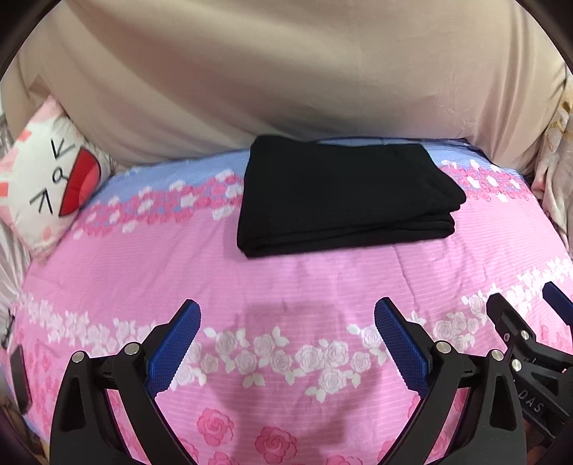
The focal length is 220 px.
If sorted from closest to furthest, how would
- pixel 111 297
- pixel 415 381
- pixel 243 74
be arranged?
pixel 415 381, pixel 111 297, pixel 243 74

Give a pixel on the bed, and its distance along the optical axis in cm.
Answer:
[286,286], 23.0 cm

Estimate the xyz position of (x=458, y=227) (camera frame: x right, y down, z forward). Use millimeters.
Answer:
(258, -17, 262)

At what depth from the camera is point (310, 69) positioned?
25.8 centimetres

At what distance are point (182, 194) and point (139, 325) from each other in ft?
0.837

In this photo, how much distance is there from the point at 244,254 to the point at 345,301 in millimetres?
131

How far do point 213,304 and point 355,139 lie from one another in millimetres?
413

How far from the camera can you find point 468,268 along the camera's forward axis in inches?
8.46

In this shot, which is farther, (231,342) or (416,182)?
(416,182)

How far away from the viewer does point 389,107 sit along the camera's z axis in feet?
1.049

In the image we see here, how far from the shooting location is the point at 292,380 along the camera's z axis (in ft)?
0.530

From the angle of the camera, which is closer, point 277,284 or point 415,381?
point 415,381

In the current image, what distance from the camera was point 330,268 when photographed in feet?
0.791

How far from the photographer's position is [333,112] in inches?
13.39

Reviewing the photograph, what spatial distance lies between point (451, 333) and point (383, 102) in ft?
1.216

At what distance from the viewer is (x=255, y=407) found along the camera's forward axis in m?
0.145

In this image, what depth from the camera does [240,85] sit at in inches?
11.23

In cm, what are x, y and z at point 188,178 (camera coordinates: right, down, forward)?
(-20.9, -12.4, 40.9)
